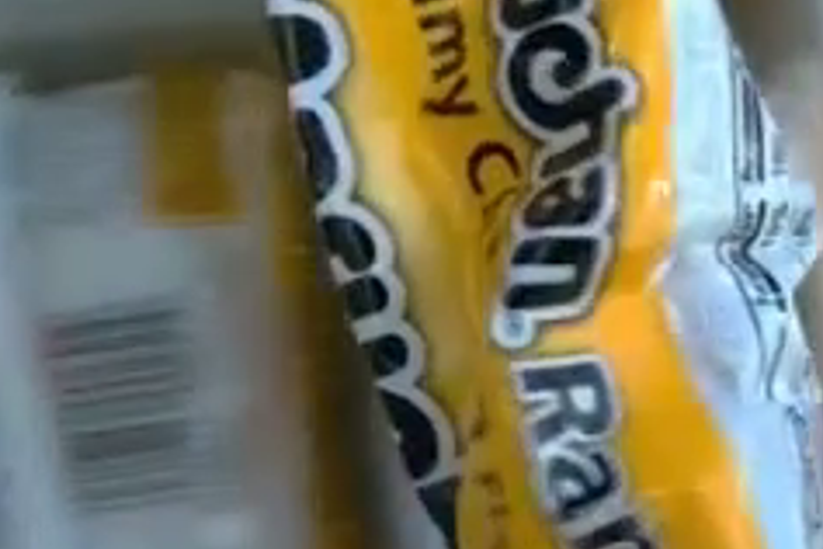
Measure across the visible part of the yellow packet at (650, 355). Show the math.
Real span ≈ 3.6 cm
Edges: (398, 432), (794, 313)
Apparent span = √((794 - 398)² + (432 - 313)²) = 413 px
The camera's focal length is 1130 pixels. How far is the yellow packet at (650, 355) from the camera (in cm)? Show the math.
Distance = focal length × real span / apparent span = 1130 × 3.6 / 413 = 9.8 cm
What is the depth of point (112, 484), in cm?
18.8
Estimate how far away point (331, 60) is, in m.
0.099
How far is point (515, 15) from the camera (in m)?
0.097
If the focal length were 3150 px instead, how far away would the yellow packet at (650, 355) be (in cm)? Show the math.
Distance = focal length × real span / apparent span = 3150 × 3.6 / 413 = 27.5 cm
